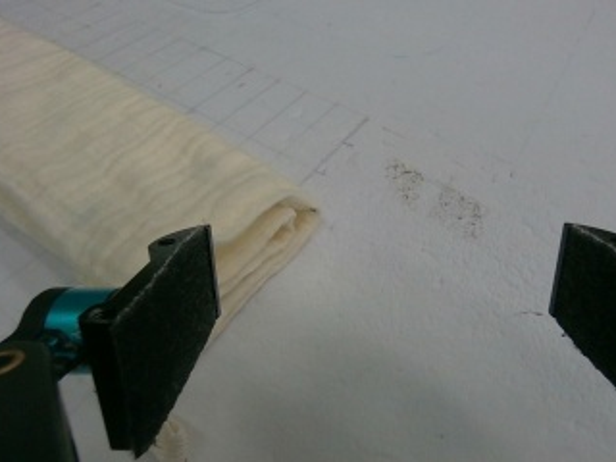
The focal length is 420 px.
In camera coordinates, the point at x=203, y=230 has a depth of 98 millimeters.
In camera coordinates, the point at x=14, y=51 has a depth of 215 millimeters.
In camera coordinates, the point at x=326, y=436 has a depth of 123 millimeters.
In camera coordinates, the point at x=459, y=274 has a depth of 155 millimeters.
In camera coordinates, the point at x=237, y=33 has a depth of 269 millimeters.
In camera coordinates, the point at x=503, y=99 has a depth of 223 millimeters.
